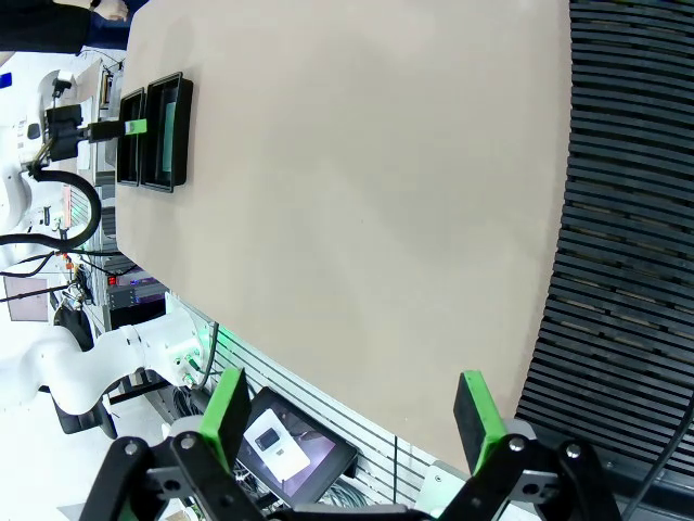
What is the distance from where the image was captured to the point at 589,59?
18.9 centimetres

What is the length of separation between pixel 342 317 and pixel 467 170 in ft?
0.634

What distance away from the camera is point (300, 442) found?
2.093 feet

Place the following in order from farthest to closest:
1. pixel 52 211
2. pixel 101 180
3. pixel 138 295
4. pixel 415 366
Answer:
pixel 52 211 → pixel 138 295 → pixel 101 180 → pixel 415 366

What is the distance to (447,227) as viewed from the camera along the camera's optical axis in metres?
0.304

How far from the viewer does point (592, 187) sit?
0.684 ft

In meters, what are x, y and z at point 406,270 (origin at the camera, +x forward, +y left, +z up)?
(0.336, -0.052, 0.000)

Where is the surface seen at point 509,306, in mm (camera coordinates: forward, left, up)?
(280, -125, -27)

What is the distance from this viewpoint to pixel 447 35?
0.886 ft

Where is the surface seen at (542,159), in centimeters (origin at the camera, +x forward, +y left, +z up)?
(24.5, -14.0, 8.0)

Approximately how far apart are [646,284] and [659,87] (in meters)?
0.126

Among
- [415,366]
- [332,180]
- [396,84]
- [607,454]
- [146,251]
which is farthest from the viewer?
[146,251]

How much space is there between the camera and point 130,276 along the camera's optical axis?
1916 millimetres

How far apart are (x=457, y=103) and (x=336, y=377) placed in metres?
0.299

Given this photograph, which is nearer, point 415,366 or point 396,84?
point 396,84

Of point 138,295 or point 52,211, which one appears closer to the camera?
point 138,295

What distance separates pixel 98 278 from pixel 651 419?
6.649 feet

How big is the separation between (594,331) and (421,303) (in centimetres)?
15.1

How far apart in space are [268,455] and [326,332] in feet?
1.191

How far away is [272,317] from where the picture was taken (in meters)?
0.471

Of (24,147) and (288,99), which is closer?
(288,99)

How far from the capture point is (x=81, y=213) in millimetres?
1670

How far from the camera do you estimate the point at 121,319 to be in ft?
7.601
